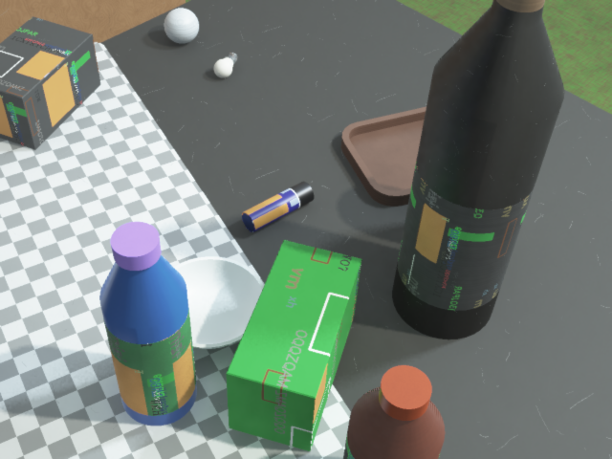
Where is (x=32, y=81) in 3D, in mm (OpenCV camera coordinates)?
(-263, -142, 801)

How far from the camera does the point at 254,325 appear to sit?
602mm

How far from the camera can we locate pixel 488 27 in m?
0.518

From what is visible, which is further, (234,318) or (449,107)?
(234,318)

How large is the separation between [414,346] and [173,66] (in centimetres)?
44.7

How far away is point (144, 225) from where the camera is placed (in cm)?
52.6

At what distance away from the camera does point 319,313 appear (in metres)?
0.613

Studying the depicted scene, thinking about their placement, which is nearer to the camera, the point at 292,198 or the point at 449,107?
the point at 449,107

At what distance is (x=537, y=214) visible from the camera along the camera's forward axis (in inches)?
31.61

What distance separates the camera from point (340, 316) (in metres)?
0.612

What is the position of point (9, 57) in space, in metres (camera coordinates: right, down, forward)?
(-0.294, -0.170, 0.825)

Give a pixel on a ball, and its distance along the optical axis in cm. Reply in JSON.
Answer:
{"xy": [181, 26], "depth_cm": 94.3}

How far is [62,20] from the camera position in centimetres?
125.6

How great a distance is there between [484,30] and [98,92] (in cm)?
50.7

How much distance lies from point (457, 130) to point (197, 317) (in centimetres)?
27.7

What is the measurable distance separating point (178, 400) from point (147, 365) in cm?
5.7

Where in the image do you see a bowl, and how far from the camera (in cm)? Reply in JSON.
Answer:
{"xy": [219, 299], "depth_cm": 70.7}

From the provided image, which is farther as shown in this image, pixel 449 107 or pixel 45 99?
pixel 45 99

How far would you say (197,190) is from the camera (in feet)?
2.631
